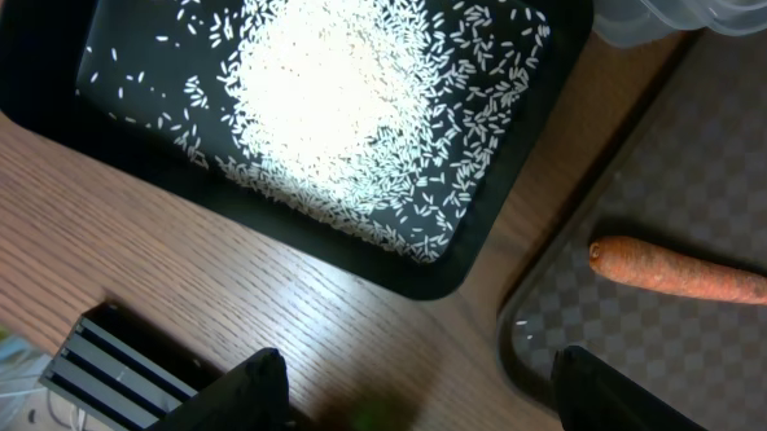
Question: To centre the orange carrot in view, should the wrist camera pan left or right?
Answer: right

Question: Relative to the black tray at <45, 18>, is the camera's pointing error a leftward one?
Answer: no

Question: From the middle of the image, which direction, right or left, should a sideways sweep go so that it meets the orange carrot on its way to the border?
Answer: right

